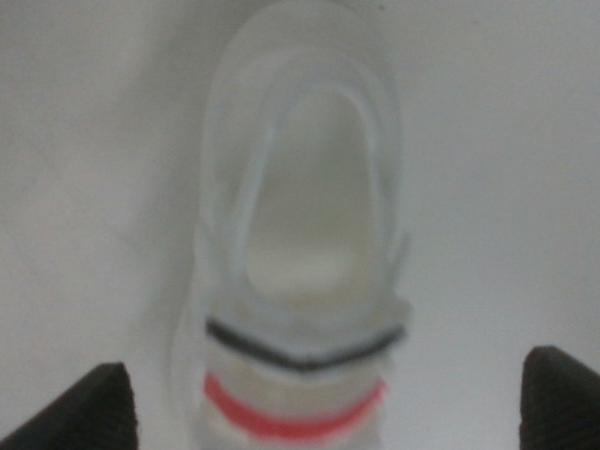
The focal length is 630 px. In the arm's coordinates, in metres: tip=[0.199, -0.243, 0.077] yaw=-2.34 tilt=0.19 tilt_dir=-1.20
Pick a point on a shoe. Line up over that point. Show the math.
Shoe: pixel (302, 255)
Going straight down, the gripper lands at: (334, 382)
Gap right in the image ≈ -0.003 m
Gap up in the image ≈ 0.021 m
Image right, in the arm's axes = (cos(yaw), sin(yaw)) = (cos(-2.34), sin(-2.34)) = (-0.696, -0.718)
Image up, in the arm's axes = (-sin(yaw), cos(yaw)) = (0.718, -0.696)
Move = gap right · image right + gap up · image up = -0.003 · (-0.696, -0.718) + 0.021 · (0.718, -0.696) = (0.017, -0.012) m
Target = tip + move = (0.199, -0.243) + (0.017, -0.012) = (0.216, -0.255) m
Distance to move = √(0.017² + (-0.012)²) = 0.021 m
Lined up before moving (within 0.02 m)? 0.021 ≥ 0.02, so no
